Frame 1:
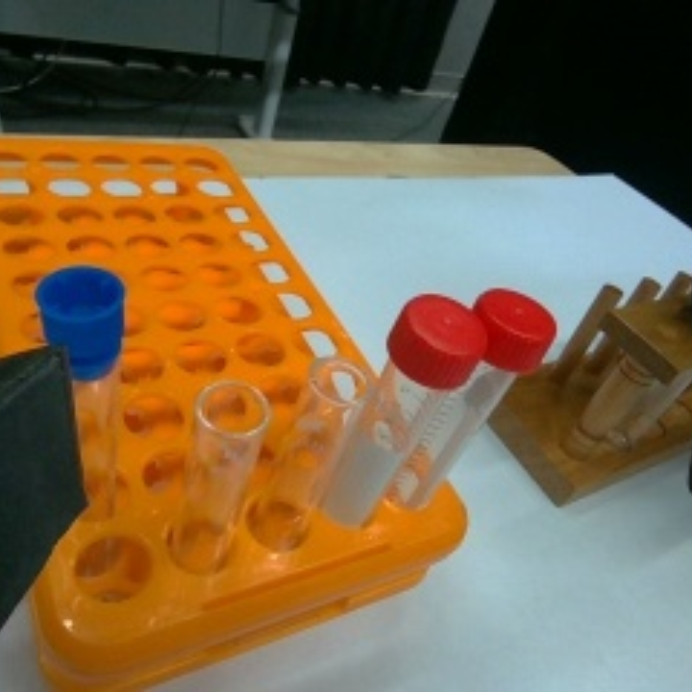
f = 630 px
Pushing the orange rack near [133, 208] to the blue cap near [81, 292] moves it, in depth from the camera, closer
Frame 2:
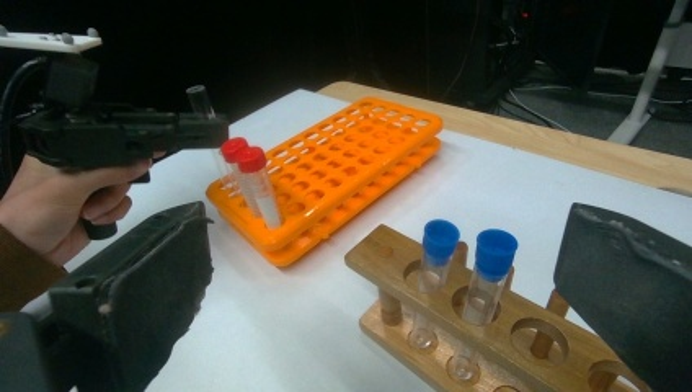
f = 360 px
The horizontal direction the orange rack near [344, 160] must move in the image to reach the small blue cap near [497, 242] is right.
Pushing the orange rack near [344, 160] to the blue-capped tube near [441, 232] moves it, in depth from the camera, closer
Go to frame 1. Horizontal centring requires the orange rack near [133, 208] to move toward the right.
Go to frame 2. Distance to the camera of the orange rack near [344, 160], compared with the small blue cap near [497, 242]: farther.
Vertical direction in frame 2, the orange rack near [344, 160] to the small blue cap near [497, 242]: down.
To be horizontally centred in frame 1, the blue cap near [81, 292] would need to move right.
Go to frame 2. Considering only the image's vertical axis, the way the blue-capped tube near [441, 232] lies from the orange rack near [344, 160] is down.
